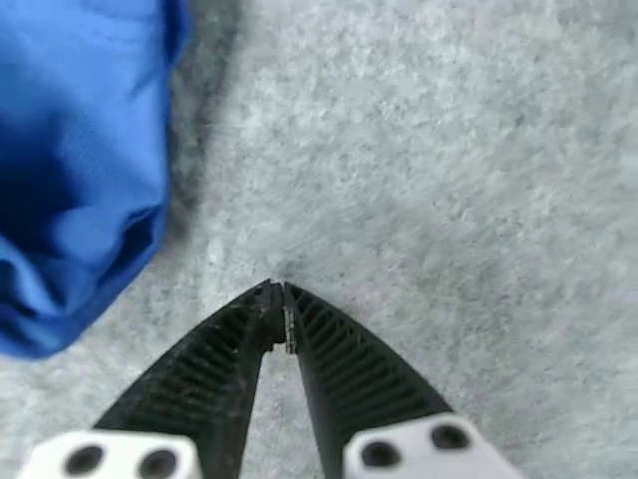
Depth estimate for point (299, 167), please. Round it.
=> 12 centimetres
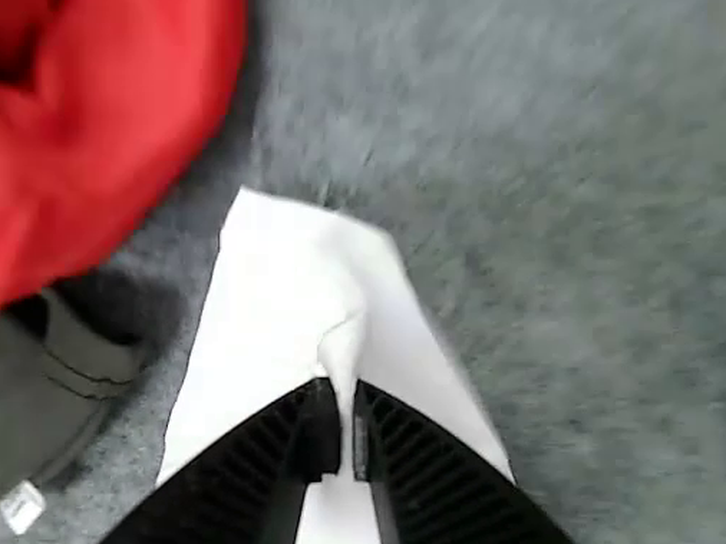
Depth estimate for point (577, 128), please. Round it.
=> 22 centimetres
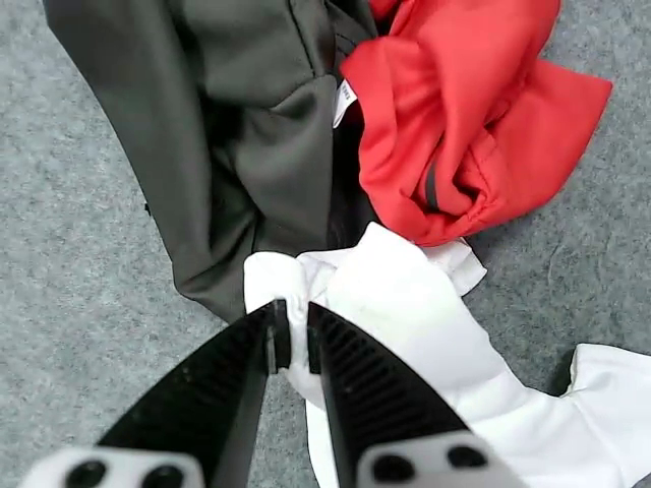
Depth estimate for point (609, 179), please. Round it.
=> 25 centimetres
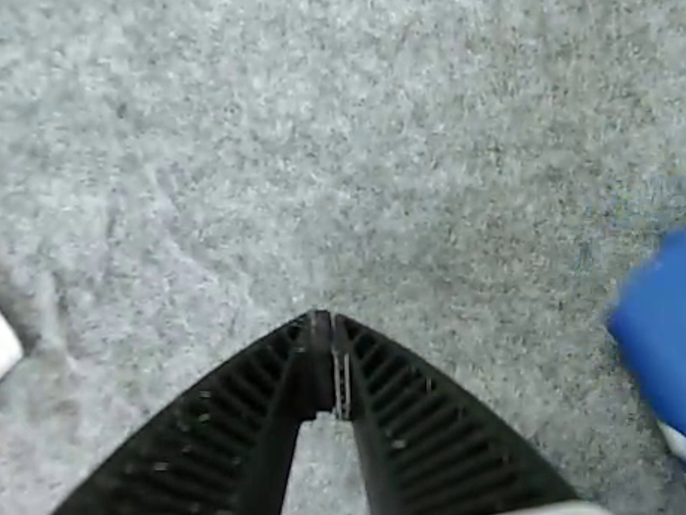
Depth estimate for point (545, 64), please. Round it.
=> 18 centimetres
